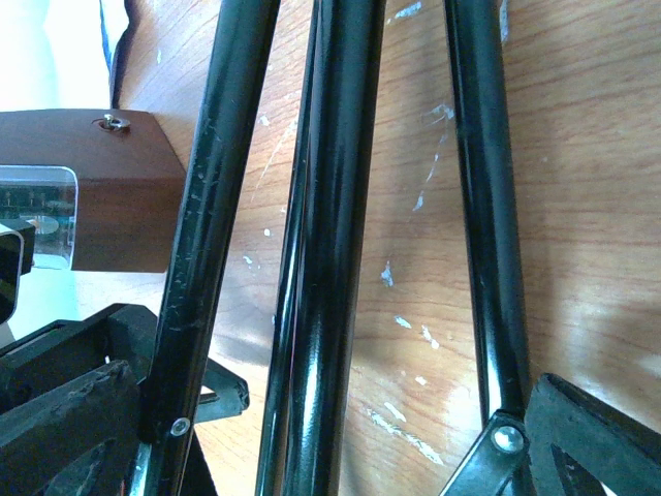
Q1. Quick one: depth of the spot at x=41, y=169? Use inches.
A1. 9.2

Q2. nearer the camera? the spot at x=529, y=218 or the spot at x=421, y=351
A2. spot at x=529, y=218

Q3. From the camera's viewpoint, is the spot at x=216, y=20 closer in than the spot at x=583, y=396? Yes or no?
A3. No

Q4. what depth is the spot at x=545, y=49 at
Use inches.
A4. 4.1

